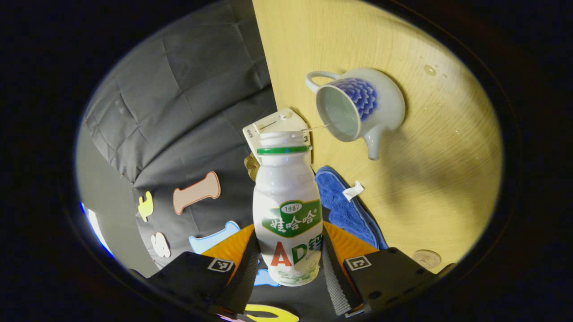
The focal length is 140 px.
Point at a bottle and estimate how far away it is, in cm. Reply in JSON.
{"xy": [287, 208], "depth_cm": 8.9}
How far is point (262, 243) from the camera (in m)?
0.101
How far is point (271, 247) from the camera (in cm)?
9.6
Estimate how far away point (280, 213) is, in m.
0.089
